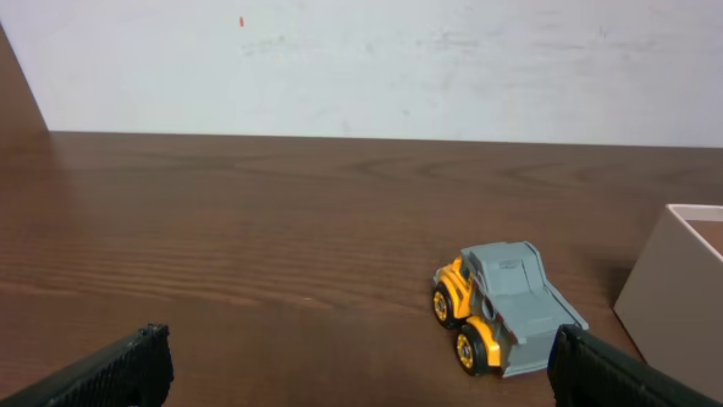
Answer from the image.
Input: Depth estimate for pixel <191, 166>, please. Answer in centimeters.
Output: around 54 cm
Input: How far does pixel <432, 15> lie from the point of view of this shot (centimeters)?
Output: around 52 cm
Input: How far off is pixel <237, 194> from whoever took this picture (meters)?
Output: around 0.48 m
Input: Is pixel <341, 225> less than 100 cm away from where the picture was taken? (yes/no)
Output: yes
